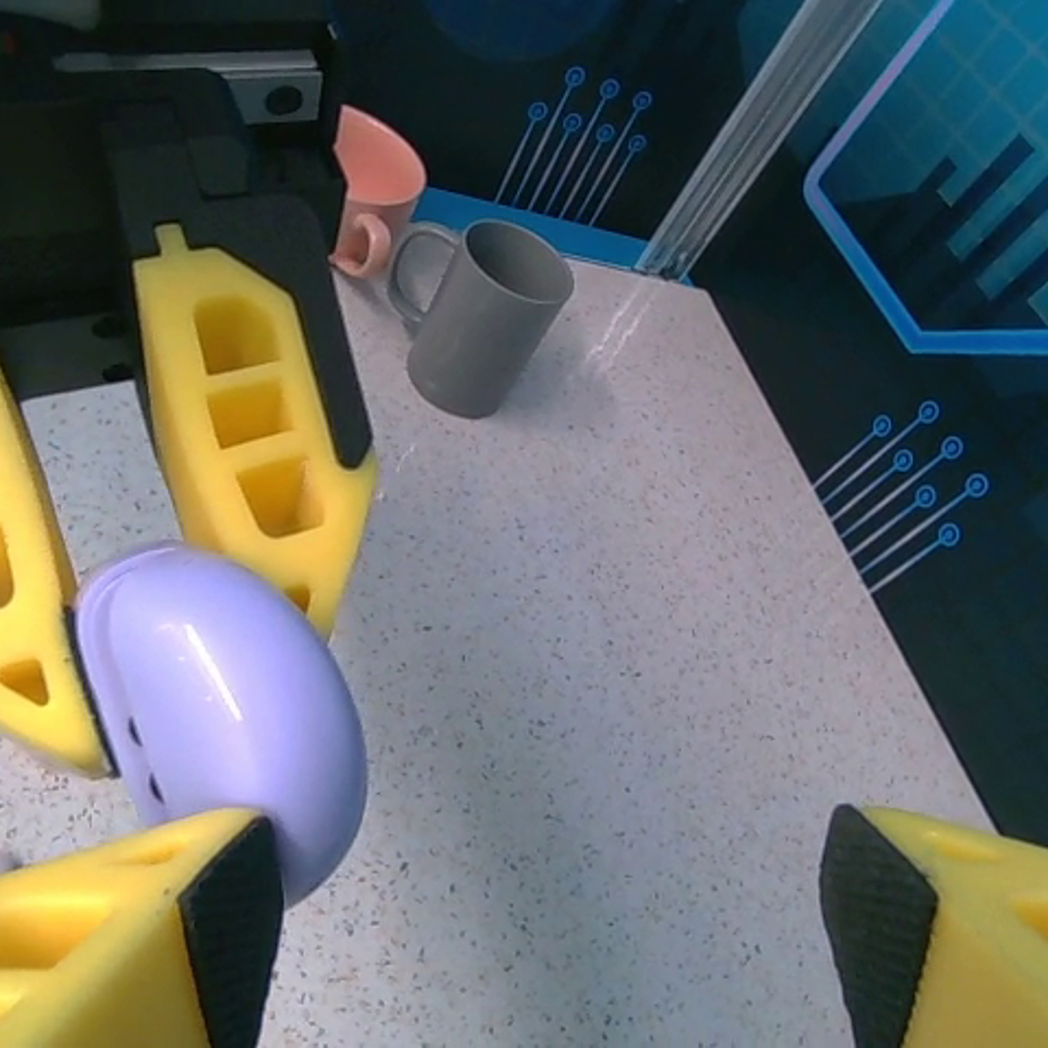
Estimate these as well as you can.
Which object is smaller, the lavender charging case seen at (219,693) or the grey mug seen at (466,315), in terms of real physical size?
lavender charging case

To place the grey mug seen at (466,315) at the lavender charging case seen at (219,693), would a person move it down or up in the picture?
down

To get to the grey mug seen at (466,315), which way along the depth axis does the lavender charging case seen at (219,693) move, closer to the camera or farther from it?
farther

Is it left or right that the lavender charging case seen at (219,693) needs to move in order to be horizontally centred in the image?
right

